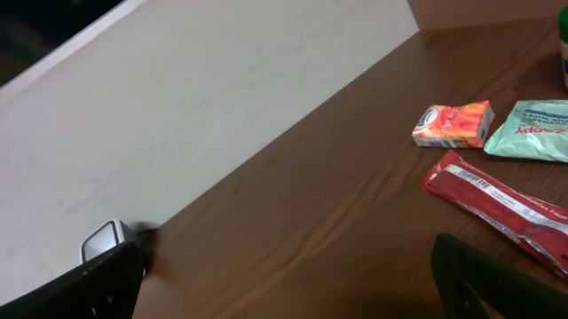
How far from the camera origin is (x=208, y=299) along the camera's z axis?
1.181 feet

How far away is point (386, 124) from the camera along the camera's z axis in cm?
43.9

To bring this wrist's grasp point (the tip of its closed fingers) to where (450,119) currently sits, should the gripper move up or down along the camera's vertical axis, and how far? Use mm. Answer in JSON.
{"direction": "up", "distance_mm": 79}

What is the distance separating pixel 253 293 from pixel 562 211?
0.286 m

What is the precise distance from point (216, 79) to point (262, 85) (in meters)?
0.091

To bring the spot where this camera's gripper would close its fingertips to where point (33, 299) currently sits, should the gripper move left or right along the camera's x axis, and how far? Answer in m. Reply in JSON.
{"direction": "left", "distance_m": 0.052}

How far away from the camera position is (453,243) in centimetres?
8.4

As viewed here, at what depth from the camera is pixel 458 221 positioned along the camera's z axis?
0.848ft

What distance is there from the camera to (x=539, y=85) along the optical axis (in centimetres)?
32.9

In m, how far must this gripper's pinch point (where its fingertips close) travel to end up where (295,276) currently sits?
0.238

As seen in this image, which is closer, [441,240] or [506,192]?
[441,240]

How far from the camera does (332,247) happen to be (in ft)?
1.038

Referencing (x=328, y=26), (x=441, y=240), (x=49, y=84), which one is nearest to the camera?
(x=441, y=240)

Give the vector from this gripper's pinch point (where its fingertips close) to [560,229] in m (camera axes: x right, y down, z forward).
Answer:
(0.181, 0.012, 0.090)

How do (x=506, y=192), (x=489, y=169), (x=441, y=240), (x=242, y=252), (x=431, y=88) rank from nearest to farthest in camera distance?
(x=441, y=240)
(x=506, y=192)
(x=489, y=169)
(x=242, y=252)
(x=431, y=88)

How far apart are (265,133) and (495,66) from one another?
408mm

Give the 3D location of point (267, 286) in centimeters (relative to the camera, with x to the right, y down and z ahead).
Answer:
(-1.6, 14.5, 32.3)

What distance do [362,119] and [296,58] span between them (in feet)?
0.664

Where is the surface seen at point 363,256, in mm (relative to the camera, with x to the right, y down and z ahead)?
(82, 98, 286)

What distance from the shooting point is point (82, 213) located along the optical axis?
555 mm

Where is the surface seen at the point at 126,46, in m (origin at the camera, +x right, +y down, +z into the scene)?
(-0.272, -0.197, 0.502)

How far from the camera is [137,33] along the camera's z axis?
501 mm

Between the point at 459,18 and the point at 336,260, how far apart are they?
1.733ft

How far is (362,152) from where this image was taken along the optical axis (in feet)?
1.377

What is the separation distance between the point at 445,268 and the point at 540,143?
0.234 meters

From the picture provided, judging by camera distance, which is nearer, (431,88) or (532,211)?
(532,211)

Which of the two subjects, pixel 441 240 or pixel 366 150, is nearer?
pixel 441 240
